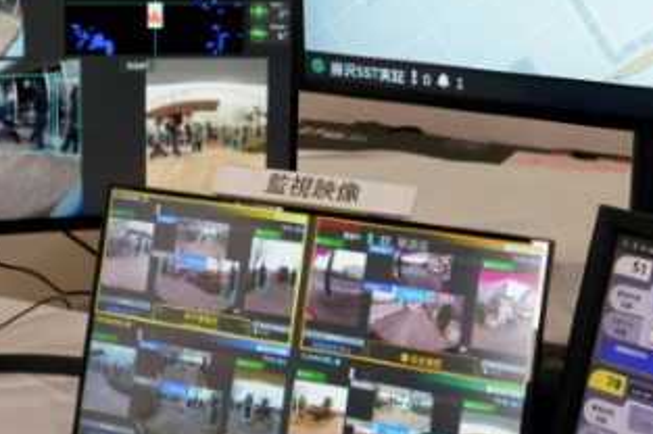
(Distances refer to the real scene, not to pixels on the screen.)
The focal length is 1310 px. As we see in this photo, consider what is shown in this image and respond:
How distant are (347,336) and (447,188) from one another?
0.83m

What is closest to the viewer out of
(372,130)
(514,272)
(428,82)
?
(514,272)

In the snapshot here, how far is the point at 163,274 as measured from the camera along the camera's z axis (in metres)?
1.35

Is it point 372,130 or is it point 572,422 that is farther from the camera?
point 372,130

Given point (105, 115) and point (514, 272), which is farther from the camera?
point (105, 115)

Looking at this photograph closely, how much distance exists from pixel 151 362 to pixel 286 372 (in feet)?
0.51

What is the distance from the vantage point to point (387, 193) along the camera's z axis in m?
1.29

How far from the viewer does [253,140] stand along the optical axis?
5.22ft

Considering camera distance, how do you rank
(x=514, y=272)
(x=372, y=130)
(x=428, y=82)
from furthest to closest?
1. (x=372, y=130)
2. (x=428, y=82)
3. (x=514, y=272)

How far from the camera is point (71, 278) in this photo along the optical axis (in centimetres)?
235

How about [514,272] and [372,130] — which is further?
[372,130]

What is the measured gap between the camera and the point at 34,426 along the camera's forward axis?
57.5 inches

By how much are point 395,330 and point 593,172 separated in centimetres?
105

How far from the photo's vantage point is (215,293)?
133 cm

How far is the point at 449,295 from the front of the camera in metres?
1.25

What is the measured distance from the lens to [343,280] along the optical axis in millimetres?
1282

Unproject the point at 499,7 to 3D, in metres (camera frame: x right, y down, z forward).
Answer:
(0.19, -0.23, 1.42)

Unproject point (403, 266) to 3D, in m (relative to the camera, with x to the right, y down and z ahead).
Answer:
(0.07, 0.05, 1.26)

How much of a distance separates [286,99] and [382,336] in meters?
0.43

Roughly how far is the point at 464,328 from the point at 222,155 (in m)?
0.46

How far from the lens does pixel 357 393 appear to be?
127 cm

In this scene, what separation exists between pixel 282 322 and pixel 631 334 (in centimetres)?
33

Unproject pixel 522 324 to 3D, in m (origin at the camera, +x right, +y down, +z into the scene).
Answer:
(0.18, 0.10, 1.22)
